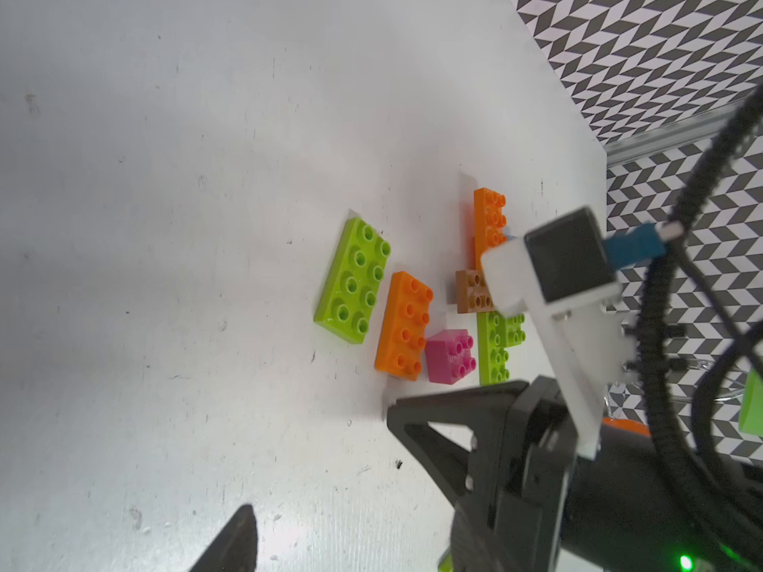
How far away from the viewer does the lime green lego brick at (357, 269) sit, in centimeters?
20.0 cm

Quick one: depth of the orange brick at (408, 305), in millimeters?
228 mm

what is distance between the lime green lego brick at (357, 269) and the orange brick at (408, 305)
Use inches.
1.9 in

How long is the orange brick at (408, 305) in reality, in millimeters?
62 mm

